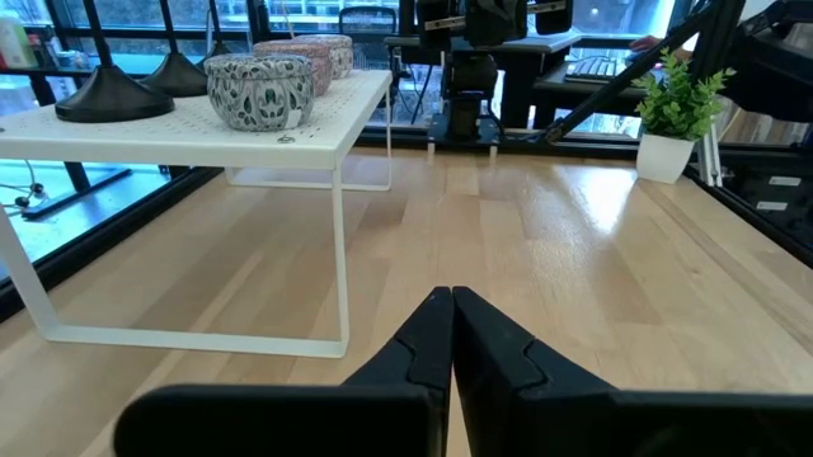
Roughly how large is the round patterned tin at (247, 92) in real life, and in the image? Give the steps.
Real size ≈ 5.9 cm
Edge pixels: (208, 92), (314, 92)
Size in pixels = 314 - 208 = 106 px
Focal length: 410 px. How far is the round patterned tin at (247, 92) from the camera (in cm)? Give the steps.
Depth = focal length * real size / size in pixels = 410 * 5.9 / 106 = 22.8 cm
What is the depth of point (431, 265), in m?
0.402
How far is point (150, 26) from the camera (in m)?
3.270
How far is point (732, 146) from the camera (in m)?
0.710
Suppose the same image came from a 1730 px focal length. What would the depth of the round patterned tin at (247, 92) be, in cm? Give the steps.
Depth = focal length * real size / size in pixels = 1730 * 5.9 / 106 = 96.3 cm
